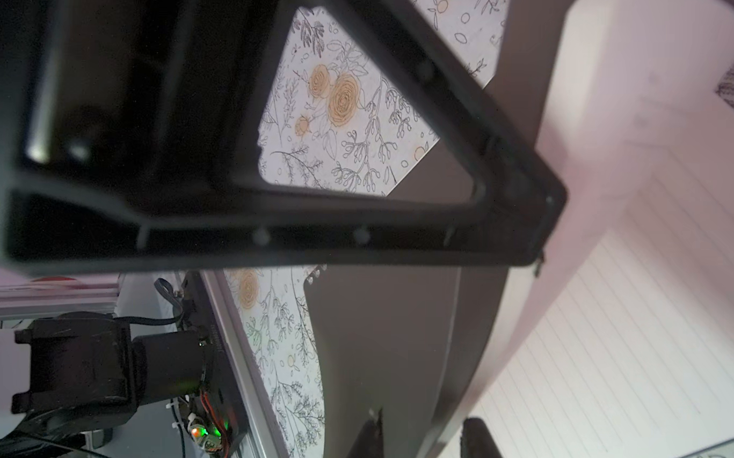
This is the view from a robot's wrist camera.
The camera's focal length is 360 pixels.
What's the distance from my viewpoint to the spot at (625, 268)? 14.2 cm
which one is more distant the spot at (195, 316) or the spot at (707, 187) the spot at (195, 316)
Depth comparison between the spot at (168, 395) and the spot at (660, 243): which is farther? the spot at (168, 395)
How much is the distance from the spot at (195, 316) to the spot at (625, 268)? 43.8 cm
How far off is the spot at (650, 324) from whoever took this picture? 13.4 cm
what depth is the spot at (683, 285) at 12.7 cm
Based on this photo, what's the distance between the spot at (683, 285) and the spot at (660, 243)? 1.8 cm
